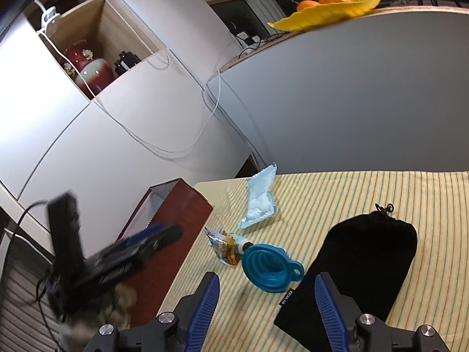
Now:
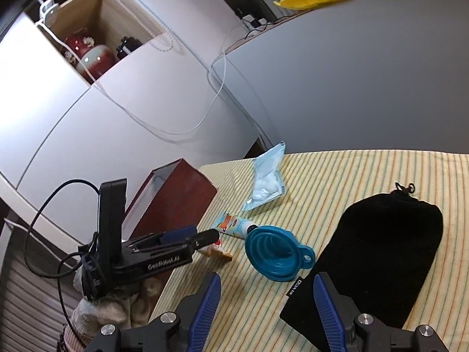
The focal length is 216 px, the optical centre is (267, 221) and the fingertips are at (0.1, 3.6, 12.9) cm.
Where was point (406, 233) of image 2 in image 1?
[383, 248]
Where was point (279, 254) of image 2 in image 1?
[272, 269]
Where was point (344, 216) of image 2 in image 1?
[329, 234]
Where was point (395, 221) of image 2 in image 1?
[373, 238]
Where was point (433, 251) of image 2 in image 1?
[408, 263]
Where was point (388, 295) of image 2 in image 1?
[367, 302]
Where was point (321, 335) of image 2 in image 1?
[317, 337]
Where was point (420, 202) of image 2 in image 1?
[397, 221]
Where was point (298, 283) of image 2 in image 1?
[290, 294]
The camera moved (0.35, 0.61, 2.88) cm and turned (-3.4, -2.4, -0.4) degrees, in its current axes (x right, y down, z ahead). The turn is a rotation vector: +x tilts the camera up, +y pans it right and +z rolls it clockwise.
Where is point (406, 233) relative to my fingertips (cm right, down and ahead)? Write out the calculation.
Same point in image 1: (383, 248)
Lens distortion: too large to triangulate
Estimated depth ≈ 14.6 cm
Right of the camera ≈ 11.1 cm
Down from the camera ≈ 0.9 cm
Offset = (right, down, depth) - fingertips = (11.1, 0.9, 14.6) - (0.1, 3.6, 12.9) = (11.0, -2.7, 1.7) cm
Would closing now pinch that exact spot? no
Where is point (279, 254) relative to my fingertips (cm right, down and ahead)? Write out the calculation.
Same point in image 1: (272, 269)
Lens distortion: small
Corrected for the turn = (272, 269) rotated by (3.4, 2.4, 0.4) degrees = (281, 256)
Disparity in x = 281 - 279 = 2 px, too small to triangulate
Estimated depth ≈ 23.4 cm
Right of the camera = (x - centre x) × depth / focal length = (279 - 267) × 23.4 / 216 = 1.3 cm
Down from the camera = (y - centre y) × depth / focal length = (254 - 221) × 23.4 / 216 = 3.6 cm
Offset = (right, down, depth) - fingertips = (1.3, 3.6, 23.4) - (0.1, 3.6, 12.9) = (1.2, 0.0, 10.5) cm
Would closing now pinch that exact spot? no
